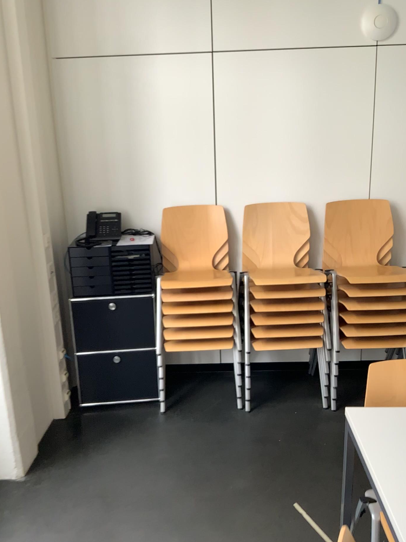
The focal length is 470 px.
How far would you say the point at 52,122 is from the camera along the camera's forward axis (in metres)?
2.98

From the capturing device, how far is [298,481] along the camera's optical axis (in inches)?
90.8

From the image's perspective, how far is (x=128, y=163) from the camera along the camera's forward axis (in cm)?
305

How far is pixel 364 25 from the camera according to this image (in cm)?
280

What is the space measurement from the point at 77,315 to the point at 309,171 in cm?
172

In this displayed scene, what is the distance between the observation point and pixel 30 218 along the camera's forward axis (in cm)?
255

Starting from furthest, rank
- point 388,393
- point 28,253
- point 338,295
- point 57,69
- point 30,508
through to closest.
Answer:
1. point 57,69
2. point 338,295
3. point 28,253
4. point 30,508
5. point 388,393

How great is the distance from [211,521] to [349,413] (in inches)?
36.8

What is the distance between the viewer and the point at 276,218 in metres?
3.03

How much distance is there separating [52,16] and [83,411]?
2407 millimetres

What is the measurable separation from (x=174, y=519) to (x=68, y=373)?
1.43 meters

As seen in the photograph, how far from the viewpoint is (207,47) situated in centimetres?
285

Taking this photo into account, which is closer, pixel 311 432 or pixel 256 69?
pixel 311 432

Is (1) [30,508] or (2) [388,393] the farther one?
(1) [30,508]

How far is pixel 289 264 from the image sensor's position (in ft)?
10.1

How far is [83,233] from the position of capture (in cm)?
306

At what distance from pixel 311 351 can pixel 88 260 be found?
1.47m

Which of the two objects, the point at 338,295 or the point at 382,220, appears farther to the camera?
the point at 382,220

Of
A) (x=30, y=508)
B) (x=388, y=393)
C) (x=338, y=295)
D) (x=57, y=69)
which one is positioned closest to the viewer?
(x=388, y=393)

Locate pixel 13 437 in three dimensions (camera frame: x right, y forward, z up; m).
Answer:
(-0.92, 2.32, -0.81)

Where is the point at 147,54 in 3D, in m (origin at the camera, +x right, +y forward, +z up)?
(-0.34, 2.87, 1.32)

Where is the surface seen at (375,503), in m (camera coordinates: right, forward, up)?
(0.62, 1.70, -0.83)

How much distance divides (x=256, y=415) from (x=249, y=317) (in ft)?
2.04
